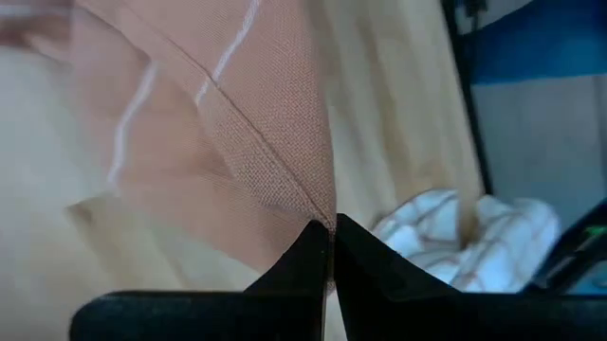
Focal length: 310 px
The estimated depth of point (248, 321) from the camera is 3 centimeters.
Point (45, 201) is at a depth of 22 centimeters.
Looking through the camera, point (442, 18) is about 34 centimeters away.
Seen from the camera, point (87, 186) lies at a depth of 23 centimeters.
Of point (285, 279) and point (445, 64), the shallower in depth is point (285, 279).
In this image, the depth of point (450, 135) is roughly 36 centimeters.
